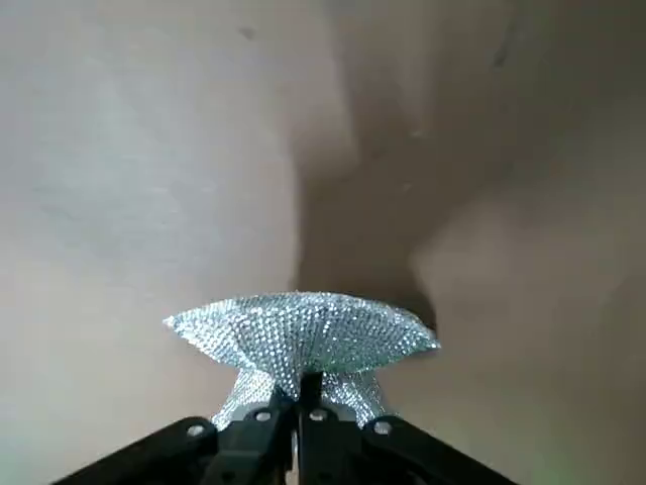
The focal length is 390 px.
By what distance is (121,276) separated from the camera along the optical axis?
0.625ft

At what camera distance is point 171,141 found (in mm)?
150

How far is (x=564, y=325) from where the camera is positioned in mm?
193

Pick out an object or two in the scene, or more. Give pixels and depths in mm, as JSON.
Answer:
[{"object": "silver sponge", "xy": [304, 338], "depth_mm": 132}]

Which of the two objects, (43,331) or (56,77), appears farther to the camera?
(43,331)

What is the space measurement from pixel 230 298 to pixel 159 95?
98 millimetres

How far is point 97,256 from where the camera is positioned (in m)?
0.18

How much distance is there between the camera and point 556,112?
137 millimetres

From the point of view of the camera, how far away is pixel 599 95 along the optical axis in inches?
5.23

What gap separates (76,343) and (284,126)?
0.584 feet

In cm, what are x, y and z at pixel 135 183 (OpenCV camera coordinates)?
(-7.8, -2.5, 16.1)

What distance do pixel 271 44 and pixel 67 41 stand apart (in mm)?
70

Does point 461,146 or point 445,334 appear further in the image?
point 445,334

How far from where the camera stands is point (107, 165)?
15.7 cm

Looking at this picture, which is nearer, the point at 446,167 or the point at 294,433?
the point at 294,433

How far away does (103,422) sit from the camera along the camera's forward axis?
0.873ft

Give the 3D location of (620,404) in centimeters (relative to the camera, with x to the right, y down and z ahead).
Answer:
(17.3, 9.4, 22.6)

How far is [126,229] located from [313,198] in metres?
0.09
